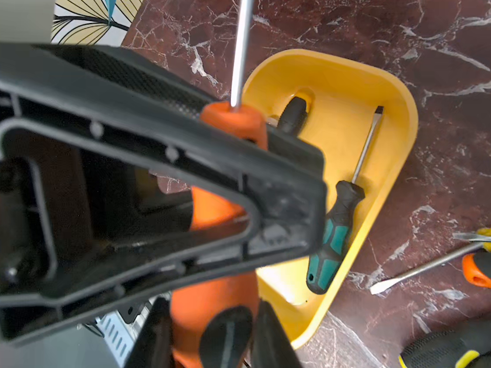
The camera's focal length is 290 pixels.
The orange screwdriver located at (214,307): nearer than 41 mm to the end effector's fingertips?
yes
